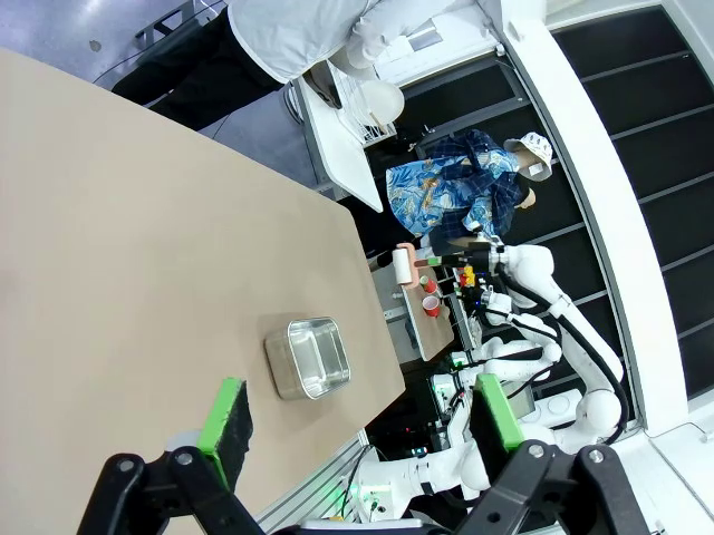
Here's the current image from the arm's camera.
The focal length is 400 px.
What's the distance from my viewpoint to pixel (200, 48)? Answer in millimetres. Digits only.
1030
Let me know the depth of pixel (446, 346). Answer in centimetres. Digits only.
272.2
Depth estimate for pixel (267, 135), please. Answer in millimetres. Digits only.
2705
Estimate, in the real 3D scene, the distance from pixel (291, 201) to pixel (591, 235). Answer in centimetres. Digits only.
392.3
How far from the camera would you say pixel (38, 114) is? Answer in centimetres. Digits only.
33.0
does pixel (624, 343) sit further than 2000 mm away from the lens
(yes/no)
Yes.
